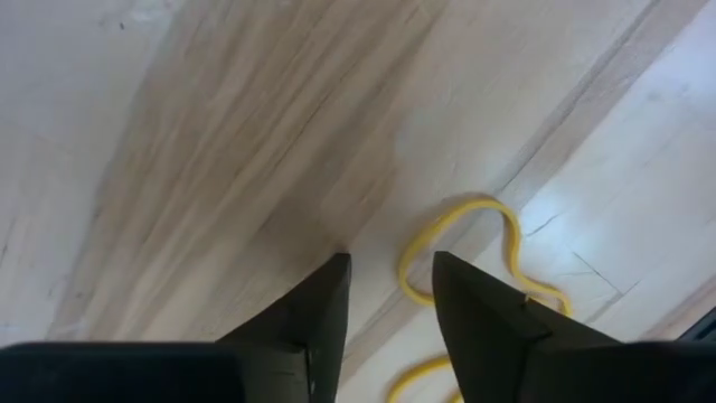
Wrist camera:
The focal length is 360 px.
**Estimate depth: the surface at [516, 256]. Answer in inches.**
around 4.8 in

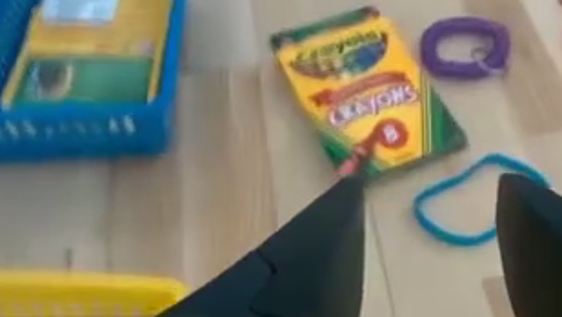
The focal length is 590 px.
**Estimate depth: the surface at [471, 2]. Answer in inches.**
around 14.5 in

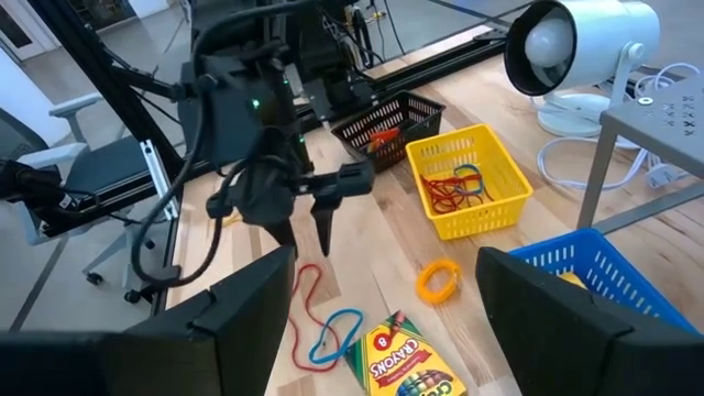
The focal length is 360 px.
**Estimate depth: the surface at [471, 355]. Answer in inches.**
around 12.9 in

